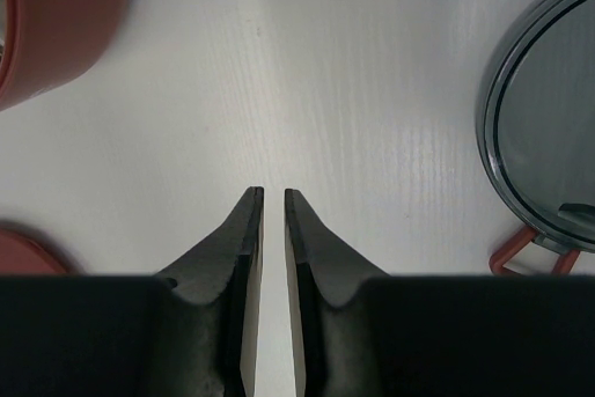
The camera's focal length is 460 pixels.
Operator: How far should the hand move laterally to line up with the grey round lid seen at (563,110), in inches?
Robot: 5.3 in to the right.
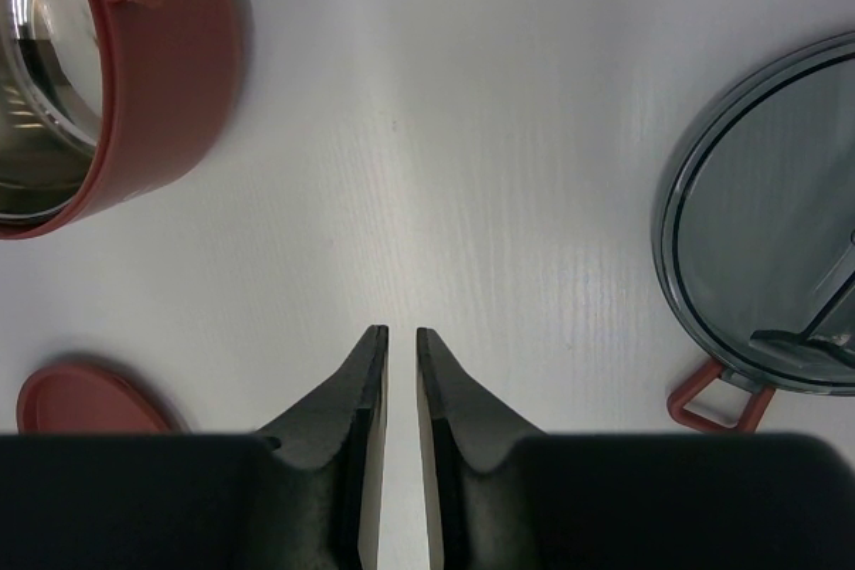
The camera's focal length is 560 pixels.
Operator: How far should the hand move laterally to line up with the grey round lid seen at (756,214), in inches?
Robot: 5.5 in to the right.
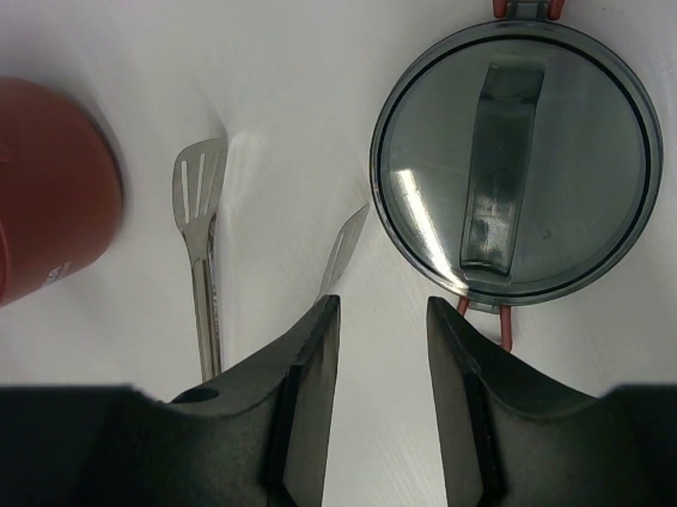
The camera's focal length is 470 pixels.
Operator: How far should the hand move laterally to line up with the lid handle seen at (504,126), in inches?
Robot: 2.0 in to the right.
